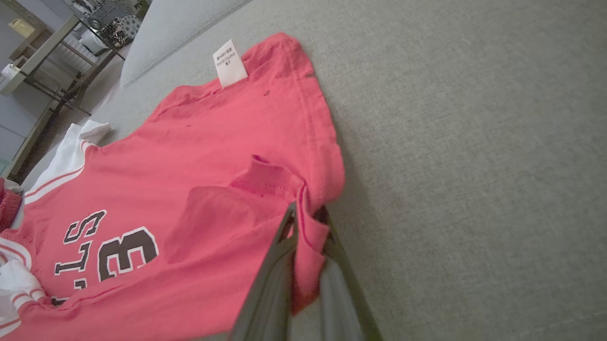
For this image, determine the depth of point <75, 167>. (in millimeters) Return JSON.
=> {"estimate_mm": 282}
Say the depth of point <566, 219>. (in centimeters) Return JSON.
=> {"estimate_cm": 9.4}
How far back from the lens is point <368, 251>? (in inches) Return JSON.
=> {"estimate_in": 4.9}
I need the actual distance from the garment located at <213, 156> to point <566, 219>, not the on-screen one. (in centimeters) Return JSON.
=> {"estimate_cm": 20.2}
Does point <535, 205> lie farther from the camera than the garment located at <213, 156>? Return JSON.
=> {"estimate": false}
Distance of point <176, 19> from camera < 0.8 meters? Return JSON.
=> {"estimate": true}
